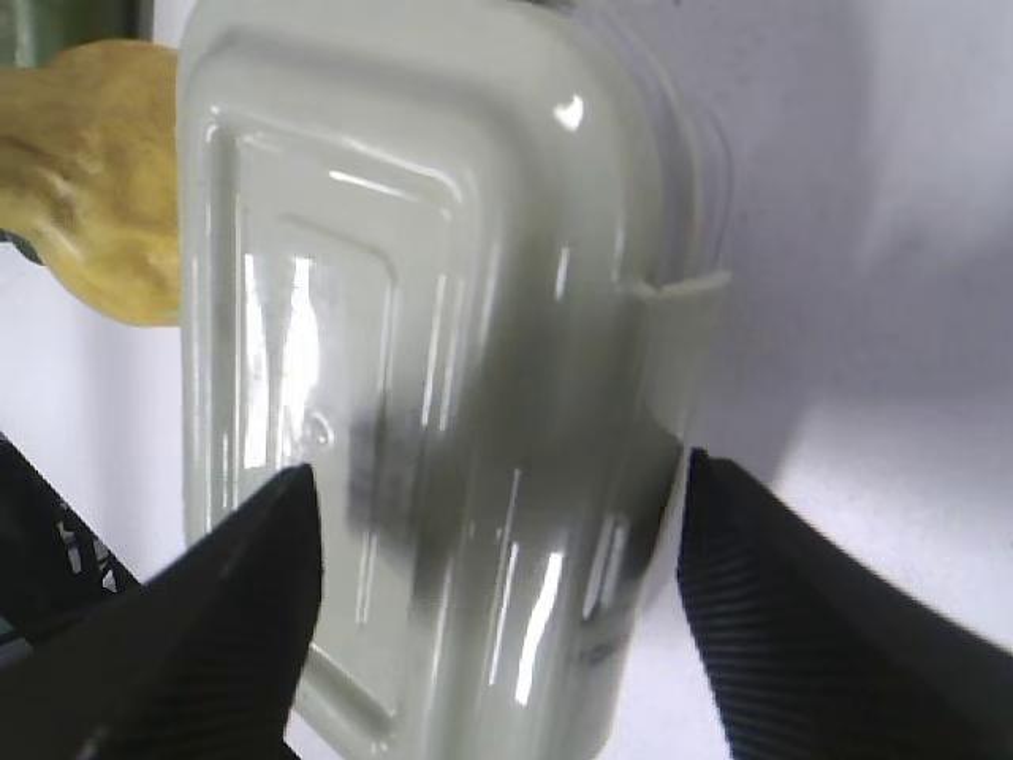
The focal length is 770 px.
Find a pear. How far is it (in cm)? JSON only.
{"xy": [95, 176], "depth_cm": 18.5}
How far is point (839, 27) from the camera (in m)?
0.124
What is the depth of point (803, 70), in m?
0.129
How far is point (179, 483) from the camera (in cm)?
31.0
